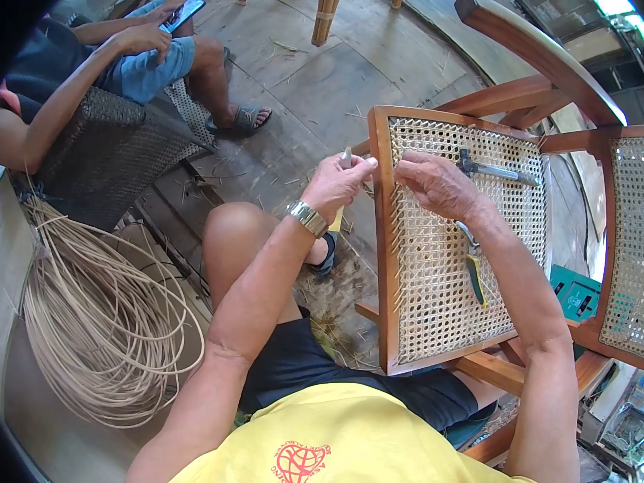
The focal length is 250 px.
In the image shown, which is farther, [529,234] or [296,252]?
[529,234]

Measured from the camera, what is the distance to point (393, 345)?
0.414 metres

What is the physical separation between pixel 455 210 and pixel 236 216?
309 mm

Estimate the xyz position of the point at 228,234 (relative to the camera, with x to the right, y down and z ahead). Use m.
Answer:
(-0.134, -0.012, 0.338)

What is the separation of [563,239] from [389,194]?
1271 mm

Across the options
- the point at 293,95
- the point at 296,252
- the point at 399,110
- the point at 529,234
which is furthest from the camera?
the point at 293,95

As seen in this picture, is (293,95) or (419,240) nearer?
(419,240)

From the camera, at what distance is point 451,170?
303 mm

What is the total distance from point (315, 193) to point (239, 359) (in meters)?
0.243

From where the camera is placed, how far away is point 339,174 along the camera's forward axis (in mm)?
320

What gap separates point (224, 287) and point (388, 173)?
314mm

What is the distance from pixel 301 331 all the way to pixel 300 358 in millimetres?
54

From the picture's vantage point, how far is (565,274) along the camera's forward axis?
0.774 meters

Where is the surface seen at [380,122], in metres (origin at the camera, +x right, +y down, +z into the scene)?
(0.096, -0.205, 0.381)

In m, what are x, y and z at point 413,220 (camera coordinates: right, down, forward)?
(0.153, -0.036, 0.398)

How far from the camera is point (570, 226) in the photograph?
0.867m

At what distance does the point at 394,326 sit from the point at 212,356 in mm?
304

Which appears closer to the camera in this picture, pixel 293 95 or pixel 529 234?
pixel 529 234

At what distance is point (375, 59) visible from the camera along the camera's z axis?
2.575 ft

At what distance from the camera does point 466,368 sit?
421 millimetres

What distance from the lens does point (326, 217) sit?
1.099 feet

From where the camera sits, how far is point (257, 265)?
31.1 centimetres

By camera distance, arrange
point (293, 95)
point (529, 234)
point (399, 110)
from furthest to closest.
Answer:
point (293, 95), point (529, 234), point (399, 110)
